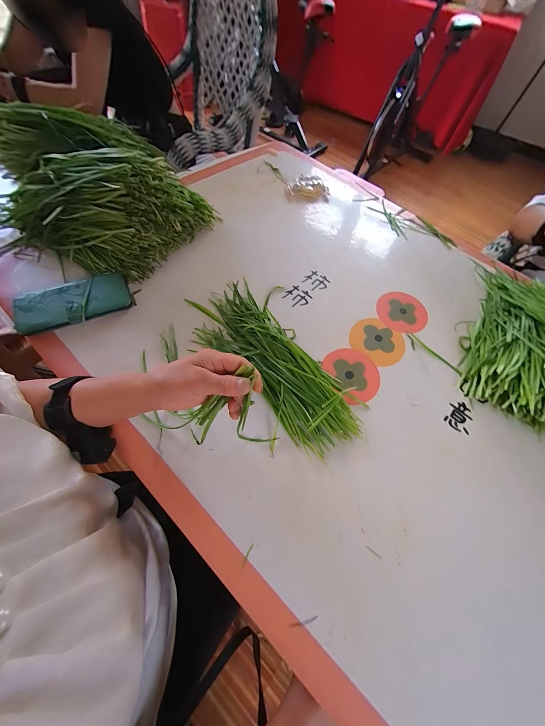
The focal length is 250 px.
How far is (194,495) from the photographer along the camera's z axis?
1.041 feet

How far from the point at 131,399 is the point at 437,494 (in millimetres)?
400

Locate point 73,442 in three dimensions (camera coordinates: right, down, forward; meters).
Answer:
(-0.229, 0.092, 0.292)

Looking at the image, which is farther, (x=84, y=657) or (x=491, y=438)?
(x=491, y=438)

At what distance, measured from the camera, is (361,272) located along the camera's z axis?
1.707 feet

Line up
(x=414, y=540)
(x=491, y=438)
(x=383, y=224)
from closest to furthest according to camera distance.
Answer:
(x=414, y=540), (x=491, y=438), (x=383, y=224)

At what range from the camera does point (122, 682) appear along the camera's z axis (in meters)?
0.19

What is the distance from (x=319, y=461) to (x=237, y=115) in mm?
1286

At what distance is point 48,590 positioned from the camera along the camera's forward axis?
183 mm

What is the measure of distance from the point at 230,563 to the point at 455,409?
1.248 feet

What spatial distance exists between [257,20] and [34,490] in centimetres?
152.8

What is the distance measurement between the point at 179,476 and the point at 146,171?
1.467ft

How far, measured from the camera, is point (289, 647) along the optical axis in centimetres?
26.0

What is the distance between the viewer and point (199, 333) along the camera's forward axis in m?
0.41

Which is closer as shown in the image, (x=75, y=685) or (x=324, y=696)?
(x=75, y=685)

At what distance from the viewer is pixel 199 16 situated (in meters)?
1.03

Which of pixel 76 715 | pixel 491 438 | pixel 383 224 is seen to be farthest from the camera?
pixel 383 224

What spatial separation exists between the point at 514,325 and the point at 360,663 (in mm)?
536

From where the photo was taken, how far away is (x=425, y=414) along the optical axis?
38.7cm

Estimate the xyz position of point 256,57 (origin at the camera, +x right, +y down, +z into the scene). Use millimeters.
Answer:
(-63, -1214, 1007)

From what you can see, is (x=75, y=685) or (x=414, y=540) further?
(x=414, y=540)

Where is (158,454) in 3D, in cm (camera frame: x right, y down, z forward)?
(-14.9, 12.0, 33.1)

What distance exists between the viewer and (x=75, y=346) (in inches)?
15.37
